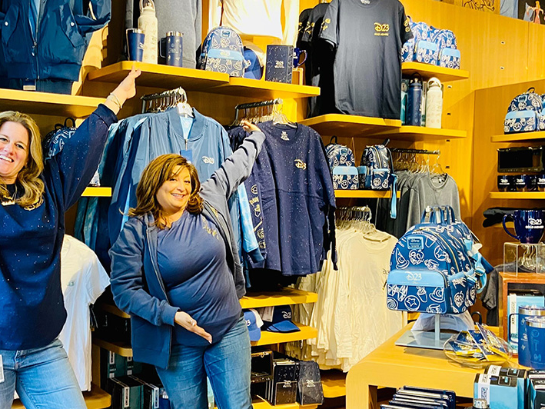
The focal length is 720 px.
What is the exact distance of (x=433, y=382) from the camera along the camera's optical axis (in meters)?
2.03

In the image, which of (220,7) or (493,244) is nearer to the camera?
(220,7)

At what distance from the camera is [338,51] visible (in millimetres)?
4571

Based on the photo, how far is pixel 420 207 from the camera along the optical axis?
16.3 ft

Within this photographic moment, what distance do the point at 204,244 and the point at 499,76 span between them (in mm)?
4038

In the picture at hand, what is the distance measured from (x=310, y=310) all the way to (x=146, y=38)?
188 centimetres

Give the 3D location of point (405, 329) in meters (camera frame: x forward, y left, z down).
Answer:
(2.54, -0.46, 0.44)

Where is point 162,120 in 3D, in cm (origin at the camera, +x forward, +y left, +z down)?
(359, 55, -42)

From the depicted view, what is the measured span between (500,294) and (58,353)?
1479 millimetres

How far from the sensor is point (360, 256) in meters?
4.50

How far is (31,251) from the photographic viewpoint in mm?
2364

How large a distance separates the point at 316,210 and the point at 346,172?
574mm

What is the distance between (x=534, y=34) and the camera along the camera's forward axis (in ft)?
21.2

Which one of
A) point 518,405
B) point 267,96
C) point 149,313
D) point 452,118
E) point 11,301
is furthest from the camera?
point 452,118

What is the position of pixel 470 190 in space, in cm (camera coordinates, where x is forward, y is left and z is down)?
(599, -162, -12)

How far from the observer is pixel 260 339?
3900 mm

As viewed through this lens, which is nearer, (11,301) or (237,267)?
(11,301)

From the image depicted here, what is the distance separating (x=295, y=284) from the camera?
4.42 m

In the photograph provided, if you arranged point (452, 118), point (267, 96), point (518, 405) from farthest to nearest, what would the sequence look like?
point (452, 118) → point (267, 96) → point (518, 405)

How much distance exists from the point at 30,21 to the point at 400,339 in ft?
7.26

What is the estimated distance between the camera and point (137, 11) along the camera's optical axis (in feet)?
12.5

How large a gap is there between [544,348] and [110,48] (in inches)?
111
